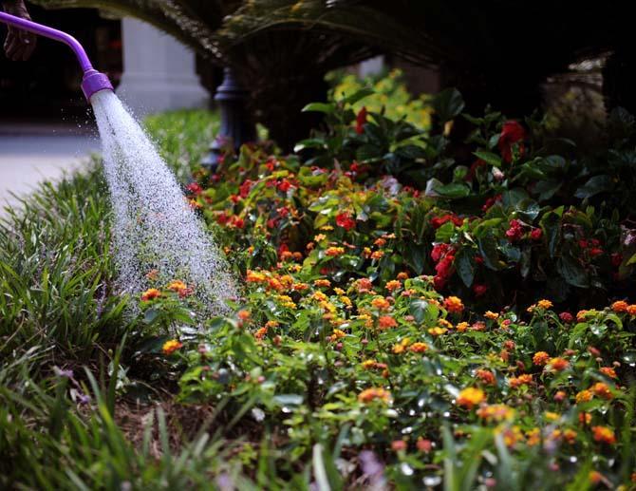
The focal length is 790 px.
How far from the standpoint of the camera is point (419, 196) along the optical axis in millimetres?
3436

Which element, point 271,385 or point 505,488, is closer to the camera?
point 505,488

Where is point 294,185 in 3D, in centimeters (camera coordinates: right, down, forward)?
(-11, -27, 358)

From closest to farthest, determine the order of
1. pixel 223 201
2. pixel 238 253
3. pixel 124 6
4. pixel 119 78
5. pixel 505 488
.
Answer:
pixel 505 488
pixel 238 253
pixel 223 201
pixel 124 6
pixel 119 78

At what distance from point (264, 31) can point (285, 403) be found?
11.6 feet

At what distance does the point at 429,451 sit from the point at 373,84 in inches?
446

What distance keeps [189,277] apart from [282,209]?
0.75m

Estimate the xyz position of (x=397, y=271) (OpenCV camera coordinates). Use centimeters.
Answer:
(31, 10, 307)

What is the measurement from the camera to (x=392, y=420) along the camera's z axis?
6.01 ft

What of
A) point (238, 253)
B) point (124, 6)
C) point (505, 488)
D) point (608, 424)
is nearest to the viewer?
point (505, 488)

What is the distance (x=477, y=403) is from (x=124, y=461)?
0.72m

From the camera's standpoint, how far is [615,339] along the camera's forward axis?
2.34m

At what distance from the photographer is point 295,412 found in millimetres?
1659

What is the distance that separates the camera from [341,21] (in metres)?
4.33

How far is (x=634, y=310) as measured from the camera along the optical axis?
2.17 m

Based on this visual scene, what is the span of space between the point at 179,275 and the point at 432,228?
103 centimetres

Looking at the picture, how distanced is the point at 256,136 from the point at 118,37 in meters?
13.9

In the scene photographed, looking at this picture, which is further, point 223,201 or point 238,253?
point 223,201

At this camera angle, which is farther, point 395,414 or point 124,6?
point 124,6

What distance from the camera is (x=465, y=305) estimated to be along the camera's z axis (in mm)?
2879

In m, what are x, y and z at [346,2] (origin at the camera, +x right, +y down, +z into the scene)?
(0.14, -1.23, 3.99)

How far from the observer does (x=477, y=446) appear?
54.2 inches

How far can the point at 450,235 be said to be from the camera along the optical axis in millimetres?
2873
